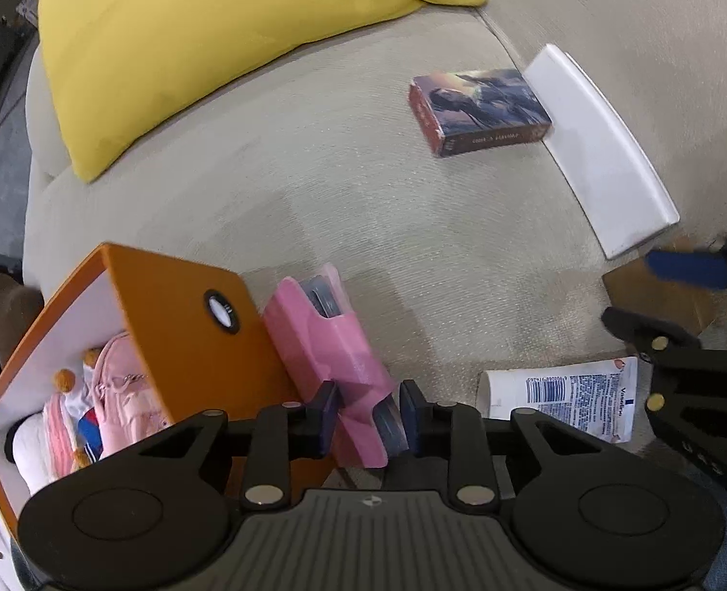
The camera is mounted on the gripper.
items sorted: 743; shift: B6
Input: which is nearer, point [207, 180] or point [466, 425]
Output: point [466, 425]
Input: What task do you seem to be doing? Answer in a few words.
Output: Picking up a pink object
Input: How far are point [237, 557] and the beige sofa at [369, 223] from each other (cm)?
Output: 18.5
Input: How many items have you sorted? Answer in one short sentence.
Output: I have sorted 743 items.
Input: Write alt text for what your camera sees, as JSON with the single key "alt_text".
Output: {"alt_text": "A black gripper around a pink item on a beige fabric surface, beside an orange box of soft toys, with small boxes and a yellow cushion-like item nearby."}
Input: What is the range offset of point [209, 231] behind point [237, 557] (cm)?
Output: 17.8
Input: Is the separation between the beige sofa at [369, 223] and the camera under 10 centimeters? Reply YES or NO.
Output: NO
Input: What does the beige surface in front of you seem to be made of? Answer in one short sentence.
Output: It seems to be made of fabric.
